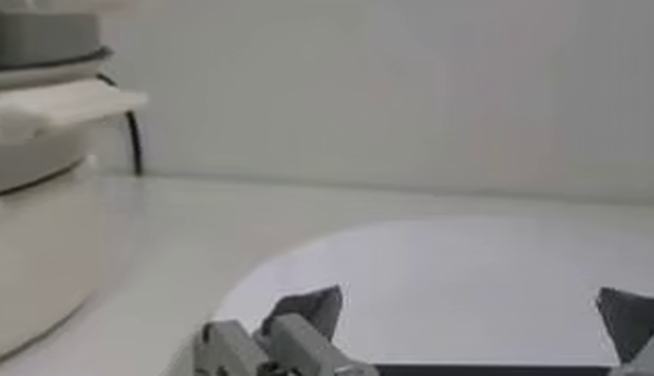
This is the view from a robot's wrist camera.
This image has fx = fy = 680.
How far away from the viewer does the plate at (454,275) sit, in inches?
The scene depth at the plate at (454,275) is 17.9 inches.
How far away from the viewer does pixel (589,102) sit, in inches?
The scene depth at pixel (589,102) is 24.1 inches.
How far away from the viewer does pixel (145,372) sit, in inches?
The scene depth at pixel (145,372) is 14.6 inches.
How far away from the viewer does pixel (38,374) sit, in inches?
The scene depth at pixel (38,374) is 14.6 inches.
How far away from the viewer does pixel (73,358) sit, in inches?
The scene depth at pixel (73,358) is 15.2 inches.
